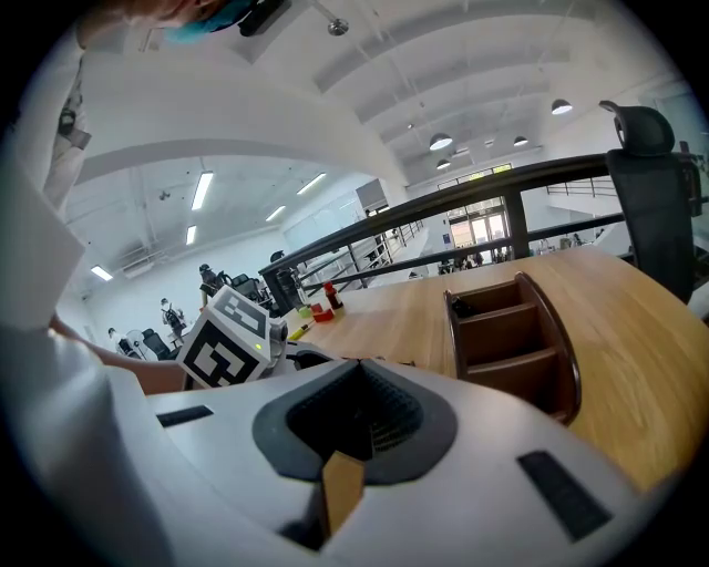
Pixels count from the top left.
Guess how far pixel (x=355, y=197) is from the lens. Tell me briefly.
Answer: That's 5227 mm.
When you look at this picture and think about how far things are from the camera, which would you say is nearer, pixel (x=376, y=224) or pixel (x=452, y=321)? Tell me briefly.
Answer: That would be pixel (x=452, y=321).
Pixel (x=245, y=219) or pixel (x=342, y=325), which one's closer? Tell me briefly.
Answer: Pixel (x=342, y=325) is nearer.
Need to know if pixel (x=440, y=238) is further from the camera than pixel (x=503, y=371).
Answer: yes
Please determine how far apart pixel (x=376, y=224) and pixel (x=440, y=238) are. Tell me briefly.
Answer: It's about 7947 mm.
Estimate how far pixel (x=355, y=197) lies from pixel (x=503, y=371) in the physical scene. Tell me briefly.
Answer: 5815 mm
